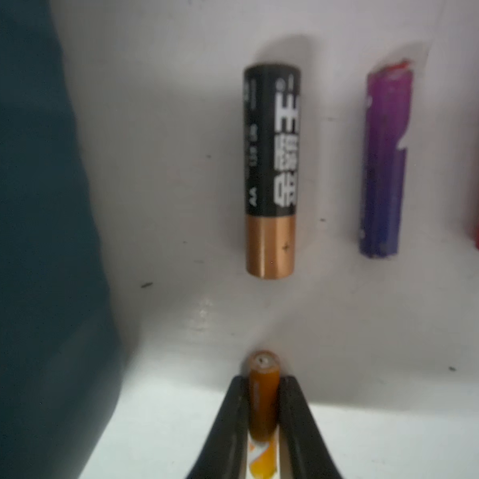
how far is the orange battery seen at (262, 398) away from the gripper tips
Around 1.1 cm, I'd say.
